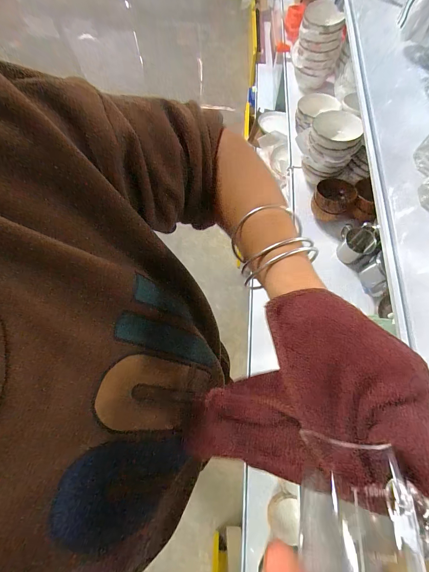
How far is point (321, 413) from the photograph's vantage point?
13.5 centimetres

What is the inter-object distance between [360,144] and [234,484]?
1267 mm

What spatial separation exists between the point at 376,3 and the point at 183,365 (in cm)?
71.6

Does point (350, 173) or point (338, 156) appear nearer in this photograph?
point (338, 156)

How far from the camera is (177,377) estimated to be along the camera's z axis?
0.248 metres

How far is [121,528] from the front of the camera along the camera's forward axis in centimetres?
19.6

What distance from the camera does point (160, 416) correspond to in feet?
0.774

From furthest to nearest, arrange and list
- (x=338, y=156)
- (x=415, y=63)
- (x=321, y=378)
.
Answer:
(x=338, y=156)
(x=415, y=63)
(x=321, y=378)

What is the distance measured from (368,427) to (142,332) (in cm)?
16.0

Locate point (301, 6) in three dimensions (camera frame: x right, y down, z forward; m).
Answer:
(0.284, -0.916, 0.885)

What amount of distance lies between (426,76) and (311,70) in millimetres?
583

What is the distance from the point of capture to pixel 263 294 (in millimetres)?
875

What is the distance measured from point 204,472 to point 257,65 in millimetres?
1977

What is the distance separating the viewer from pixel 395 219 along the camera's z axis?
34.5 centimetres

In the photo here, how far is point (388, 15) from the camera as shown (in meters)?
0.474

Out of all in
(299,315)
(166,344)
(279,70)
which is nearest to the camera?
(299,315)

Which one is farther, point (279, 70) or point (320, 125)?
point (279, 70)

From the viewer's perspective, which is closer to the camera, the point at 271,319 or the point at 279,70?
the point at 271,319

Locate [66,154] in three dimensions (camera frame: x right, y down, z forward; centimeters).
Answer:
(-9.3, -8.2, 17.4)

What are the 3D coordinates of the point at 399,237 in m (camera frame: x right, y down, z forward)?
(0.225, -0.058, 0.328)

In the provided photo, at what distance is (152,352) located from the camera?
223 mm

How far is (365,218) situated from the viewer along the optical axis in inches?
27.19

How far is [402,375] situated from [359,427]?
0.103 feet
